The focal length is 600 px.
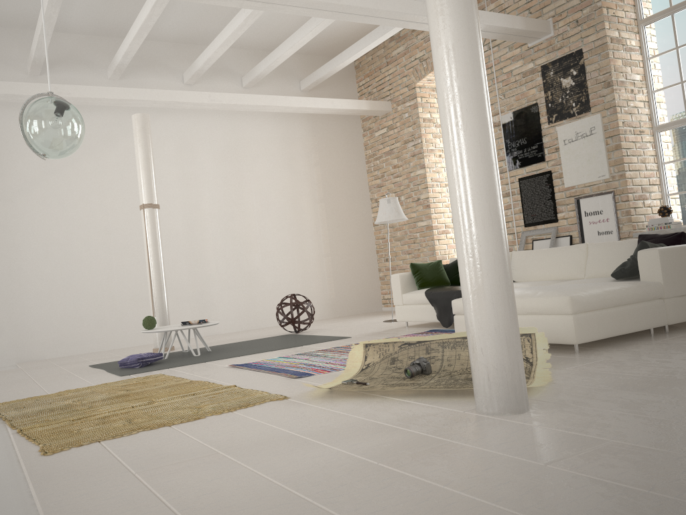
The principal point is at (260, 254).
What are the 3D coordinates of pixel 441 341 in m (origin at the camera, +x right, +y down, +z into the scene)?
(1.28, 0.62, 4.22)

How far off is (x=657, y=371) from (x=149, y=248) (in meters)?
5.73

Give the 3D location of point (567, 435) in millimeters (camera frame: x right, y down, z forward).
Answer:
(1211, 713, 2355)

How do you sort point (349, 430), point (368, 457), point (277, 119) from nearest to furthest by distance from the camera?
point (368, 457) → point (349, 430) → point (277, 119)

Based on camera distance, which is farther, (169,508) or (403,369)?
(403,369)

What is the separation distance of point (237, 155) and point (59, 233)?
10.5ft

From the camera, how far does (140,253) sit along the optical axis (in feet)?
30.1

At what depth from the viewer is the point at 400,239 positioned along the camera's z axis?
34.5ft

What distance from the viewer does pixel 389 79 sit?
1046 cm

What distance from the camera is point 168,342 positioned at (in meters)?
7.67

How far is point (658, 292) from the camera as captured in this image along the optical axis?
4562 mm

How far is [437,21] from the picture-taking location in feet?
9.50

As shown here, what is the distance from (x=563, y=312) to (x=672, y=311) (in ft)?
3.72

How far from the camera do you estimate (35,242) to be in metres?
8.50

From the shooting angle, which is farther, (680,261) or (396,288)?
(396,288)

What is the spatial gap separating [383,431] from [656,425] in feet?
3.52

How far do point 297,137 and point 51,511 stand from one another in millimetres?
9109

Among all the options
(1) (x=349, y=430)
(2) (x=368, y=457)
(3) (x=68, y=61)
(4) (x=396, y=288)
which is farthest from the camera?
(3) (x=68, y=61)

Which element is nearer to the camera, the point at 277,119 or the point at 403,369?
the point at 403,369

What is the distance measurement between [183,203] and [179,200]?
9cm

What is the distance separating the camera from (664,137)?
7147 mm

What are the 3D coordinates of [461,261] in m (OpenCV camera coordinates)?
(0.97, 0.04, 2.87)

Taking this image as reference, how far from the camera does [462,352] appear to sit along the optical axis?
4128mm
